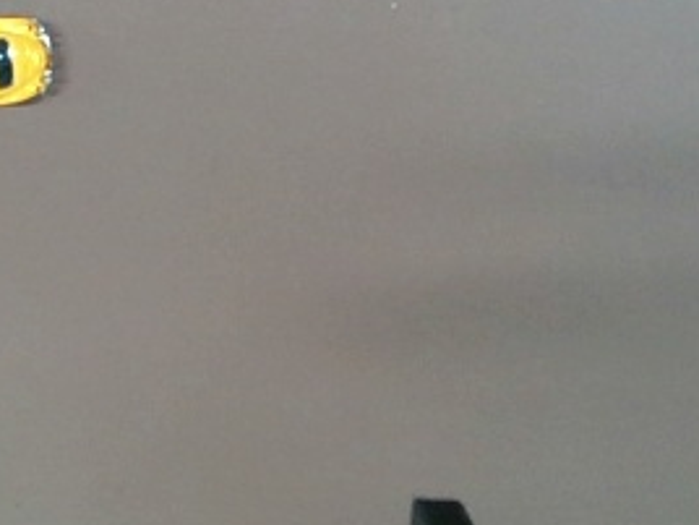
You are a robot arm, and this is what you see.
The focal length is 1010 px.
farther of the surface at <509, 518> and the surface at <113, 223> ... The surface at <509, 518>
lens-to-surface at <225, 387> distance ... 0.59 meters
depth to the surface at <431, 84> ... 0.56 meters
the surface at <580, 513> depth value ... 0.65 meters
the surface at <483, 184> / the surface at <113, 223> distance ... 0.21 meters
the surface at <298, 267> z-depth ... 0.57 meters
lens-to-surface at <483, 184> distance ... 0.58 meters
